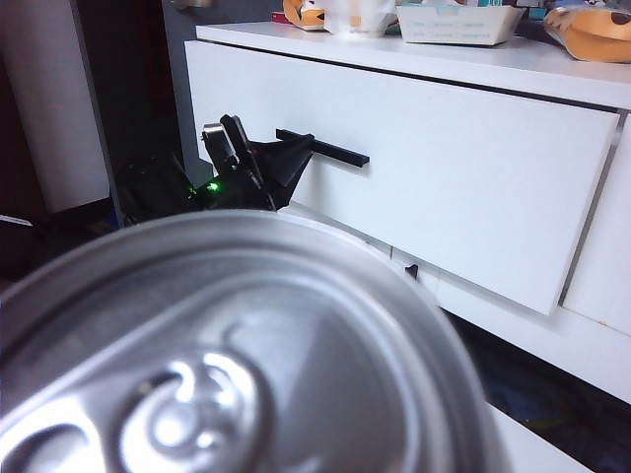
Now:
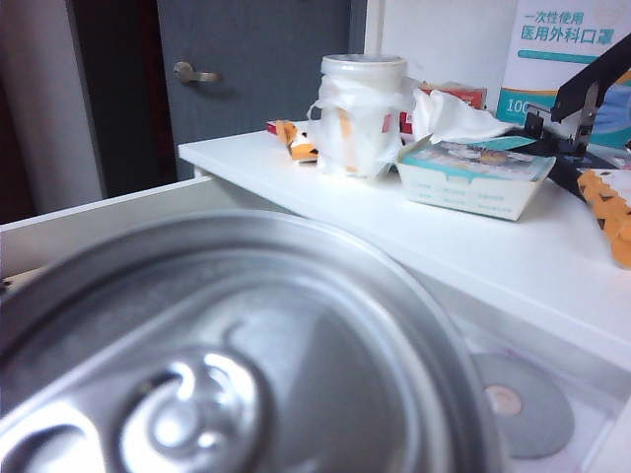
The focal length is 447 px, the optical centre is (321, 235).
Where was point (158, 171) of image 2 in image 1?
[152, 115]
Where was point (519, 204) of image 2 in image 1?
[495, 28]
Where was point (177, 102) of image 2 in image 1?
[174, 30]
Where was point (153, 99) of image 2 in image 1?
[144, 39]
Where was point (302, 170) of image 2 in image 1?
[311, 36]
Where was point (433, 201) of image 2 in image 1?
[426, 38]
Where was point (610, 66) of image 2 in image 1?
out of view
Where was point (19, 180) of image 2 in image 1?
[14, 125]
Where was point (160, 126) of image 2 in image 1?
[151, 68]
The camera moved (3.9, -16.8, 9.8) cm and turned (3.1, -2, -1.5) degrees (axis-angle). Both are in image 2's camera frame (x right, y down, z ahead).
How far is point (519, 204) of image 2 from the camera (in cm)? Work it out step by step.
Same point in image 1: (495, 28)
Lens distortion: small
Corrected for the turn = (495, 28) rotated by (-3.1, 2, 1.5) degrees = (514, 59)
Shift in y = 59 − 204 = -145 px
Pixels from centre = 59 − 235 = -176 px
Depth = (focal length × move down − pixels from centre × move ahead) / shift = (447 × (-16.8) − (-176) × 9.8) / (-145) = (-7509.6 − (-1724.8)) / (-145) = -5784.8 / (-145) = 39.9 cm
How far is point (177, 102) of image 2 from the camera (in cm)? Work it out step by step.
Same point in image 1: (174, 30)
Lens distortion: small
Corrected for the turn = (174, 30) rotated by (-3.1, 2, 1.5) degrees = (199, 57)
Shift in y = 57 − 102 = -45 px
Pixels from centre = 57 − 235 = -178 px
Depth = (focal length × move down − pixels from centre × move ahead) / shift = (447 × (-16.8) − (-178) × 9.8) / (-45) = (-7509.6 − (-1744.4)) / (-45) = -5765.2 / (-45) = 128.1 cm
